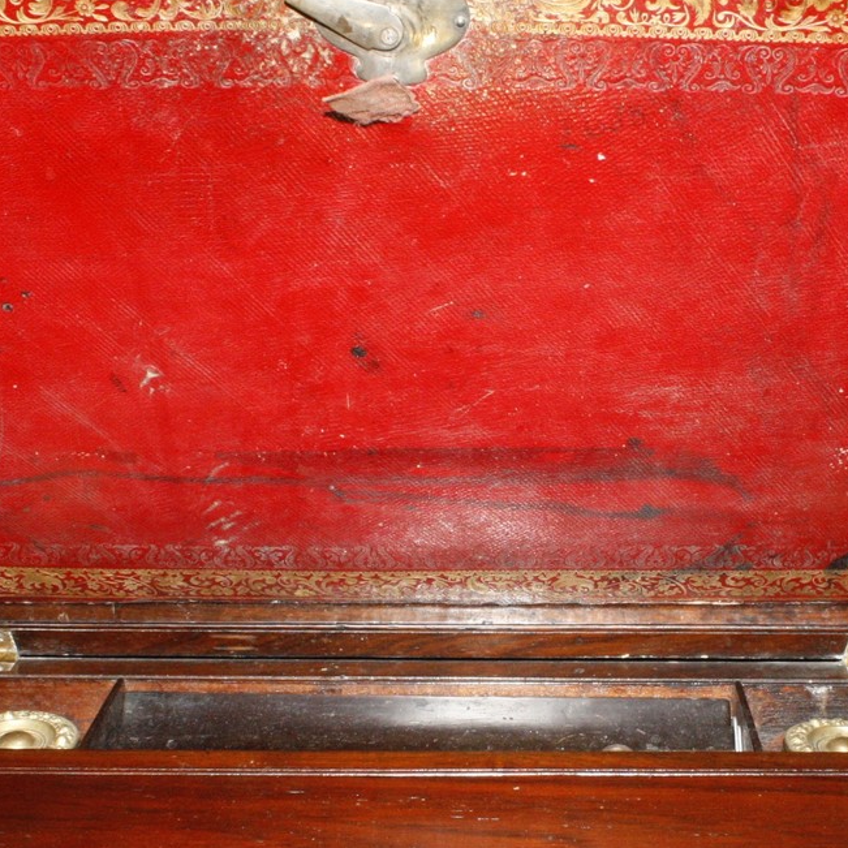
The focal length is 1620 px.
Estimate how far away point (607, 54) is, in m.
0.33
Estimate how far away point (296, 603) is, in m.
0.43
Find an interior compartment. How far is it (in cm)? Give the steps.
Location: (422, 717)
Edge pixels: (103, 717), (748, 717)
Apparent size = 748 - 103 = 645 px
Physical size: about 17.9 cm
Depth = focal length * physical size / apparent size = 1620 * 17.9 / 645 = 45.0 cm
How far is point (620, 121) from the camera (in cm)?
34.0
